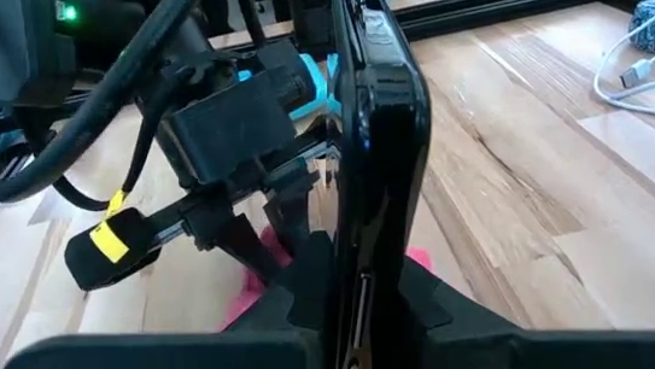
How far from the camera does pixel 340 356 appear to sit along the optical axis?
73mm

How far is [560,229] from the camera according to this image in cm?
25.4

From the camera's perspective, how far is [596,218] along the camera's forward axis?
0.257m

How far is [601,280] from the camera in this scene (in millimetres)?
224

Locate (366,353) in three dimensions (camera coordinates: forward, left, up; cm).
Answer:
(7.4, -0.7, -3.2)

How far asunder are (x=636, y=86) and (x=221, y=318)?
400mm

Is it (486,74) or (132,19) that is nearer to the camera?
(132,19)

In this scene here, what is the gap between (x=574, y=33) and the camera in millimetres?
454

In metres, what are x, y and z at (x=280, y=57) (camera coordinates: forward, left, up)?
(0.177, 0.021, 0.058)

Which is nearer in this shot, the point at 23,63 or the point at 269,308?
the point at 269,308

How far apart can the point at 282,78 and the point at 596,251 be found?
0.211 m

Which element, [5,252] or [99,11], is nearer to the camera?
[99,11]

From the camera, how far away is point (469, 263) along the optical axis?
0.243 m

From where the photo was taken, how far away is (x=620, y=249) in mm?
238

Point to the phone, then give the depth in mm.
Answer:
(368,122), 55 mm

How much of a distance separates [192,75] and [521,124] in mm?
284

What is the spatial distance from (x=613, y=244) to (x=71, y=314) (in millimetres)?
349

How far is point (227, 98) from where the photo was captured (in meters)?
0.163
